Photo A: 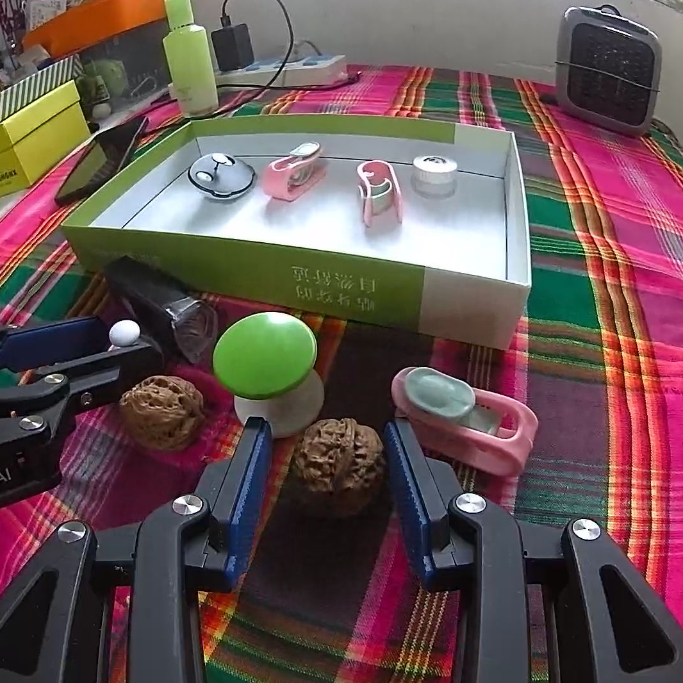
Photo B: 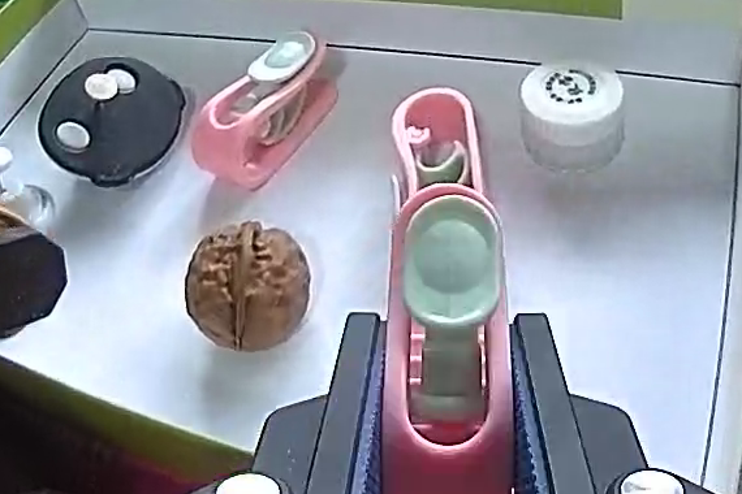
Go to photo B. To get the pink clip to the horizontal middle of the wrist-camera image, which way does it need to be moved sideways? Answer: Right.
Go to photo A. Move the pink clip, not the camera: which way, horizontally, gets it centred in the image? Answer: Left.
